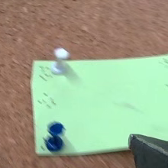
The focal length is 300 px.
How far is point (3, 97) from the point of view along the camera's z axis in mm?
139

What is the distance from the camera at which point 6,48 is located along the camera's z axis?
0.511ft

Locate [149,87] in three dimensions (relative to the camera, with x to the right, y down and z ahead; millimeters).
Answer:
(32, 2, 155)

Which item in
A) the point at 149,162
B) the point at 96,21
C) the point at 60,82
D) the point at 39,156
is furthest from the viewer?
the point at 96,21

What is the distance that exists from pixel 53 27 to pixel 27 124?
2.44 inches

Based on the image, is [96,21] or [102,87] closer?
[102,87]

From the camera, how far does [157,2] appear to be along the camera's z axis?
7.65 inches

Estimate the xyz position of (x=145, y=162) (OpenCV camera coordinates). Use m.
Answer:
(0.021, 0.027, 0.105)

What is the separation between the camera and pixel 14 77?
0.146 meters

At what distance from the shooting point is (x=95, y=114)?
0.464ft

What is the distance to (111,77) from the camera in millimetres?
155

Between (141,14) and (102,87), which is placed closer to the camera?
(102,87)

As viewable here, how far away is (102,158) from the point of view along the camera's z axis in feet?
0.425

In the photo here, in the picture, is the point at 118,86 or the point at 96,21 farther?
the point at 96,21

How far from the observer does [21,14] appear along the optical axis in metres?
0.172

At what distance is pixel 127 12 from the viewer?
185mm

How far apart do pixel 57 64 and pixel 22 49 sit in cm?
2.3

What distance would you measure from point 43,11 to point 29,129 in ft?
0.247

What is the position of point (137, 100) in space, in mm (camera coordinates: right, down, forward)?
(25, 8, 150)

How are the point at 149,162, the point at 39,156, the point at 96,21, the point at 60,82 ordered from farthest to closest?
1. the point at 96,21
2. the point at 60,82
3. the point at 39,156
4. the point at 149,162

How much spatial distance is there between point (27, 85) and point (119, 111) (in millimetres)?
46

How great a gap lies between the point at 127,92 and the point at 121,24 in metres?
0.045

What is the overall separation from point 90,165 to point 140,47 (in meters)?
0.074
